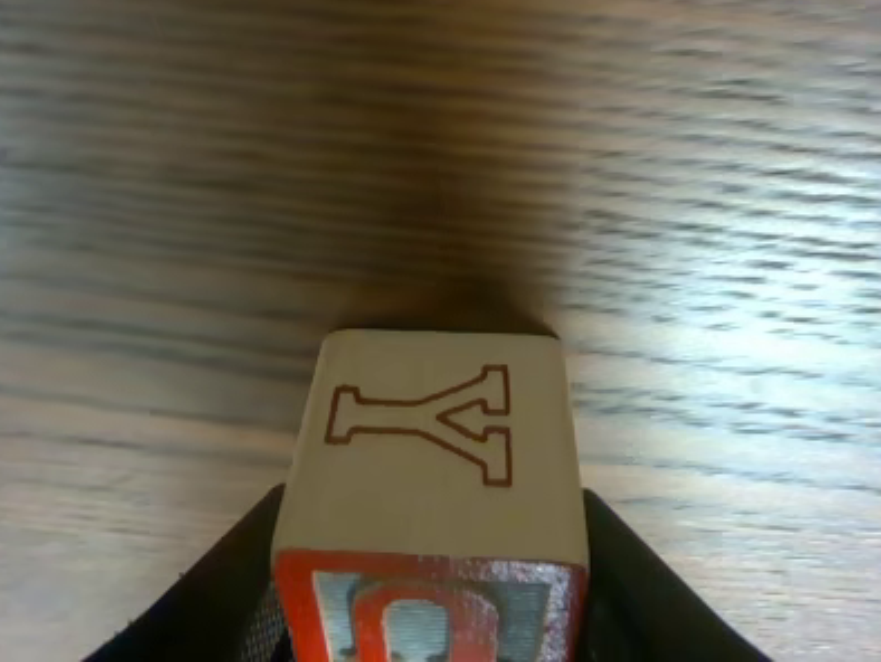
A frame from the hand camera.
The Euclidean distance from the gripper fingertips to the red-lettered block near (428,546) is 2.8 cm.
